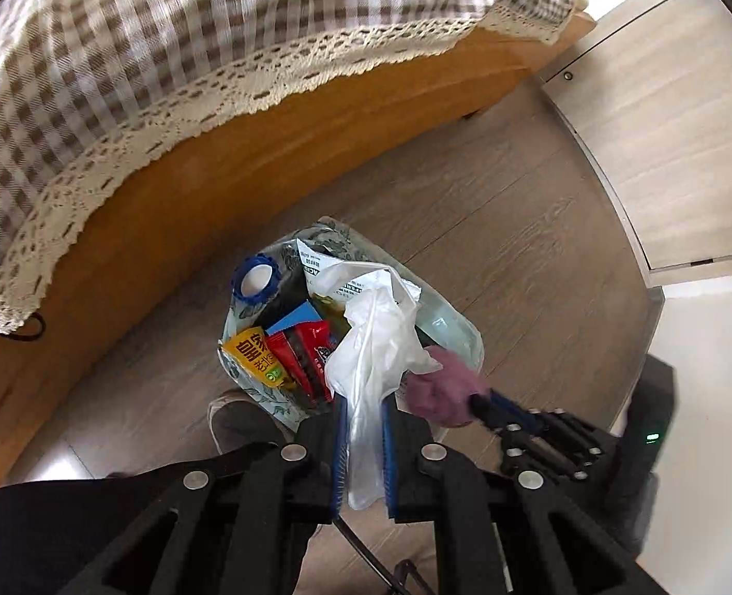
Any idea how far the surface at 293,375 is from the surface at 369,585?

It's about 60.0 centimeters.

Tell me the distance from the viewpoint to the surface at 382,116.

Roughly 33.5 centimeters.

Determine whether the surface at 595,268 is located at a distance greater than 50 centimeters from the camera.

yes

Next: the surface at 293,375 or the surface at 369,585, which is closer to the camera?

It's the surface at 293,375.

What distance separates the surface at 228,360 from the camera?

About 27.2 centimeters.

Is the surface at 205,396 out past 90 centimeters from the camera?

no

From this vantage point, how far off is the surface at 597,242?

It's 81.7 centimeters away.

